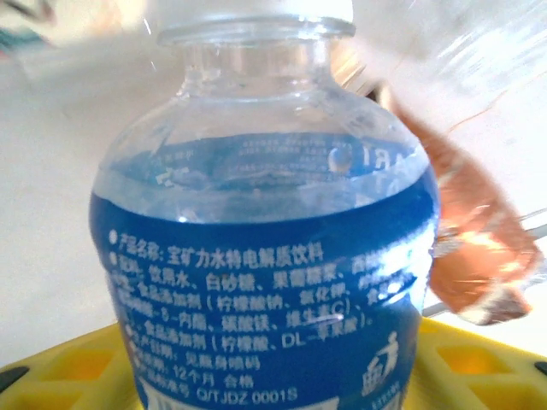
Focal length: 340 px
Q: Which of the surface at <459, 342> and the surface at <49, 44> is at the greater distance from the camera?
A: The farther one is the surface at <49, 44>.
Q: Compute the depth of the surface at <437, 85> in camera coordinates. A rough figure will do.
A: Roughly 0.19 m.
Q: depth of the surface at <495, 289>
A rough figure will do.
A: Close to 0.16 m.
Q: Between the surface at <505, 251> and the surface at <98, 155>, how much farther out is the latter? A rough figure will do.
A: Depth difference is 0.03 m.
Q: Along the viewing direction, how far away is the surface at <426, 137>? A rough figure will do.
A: Around 0.16 m.
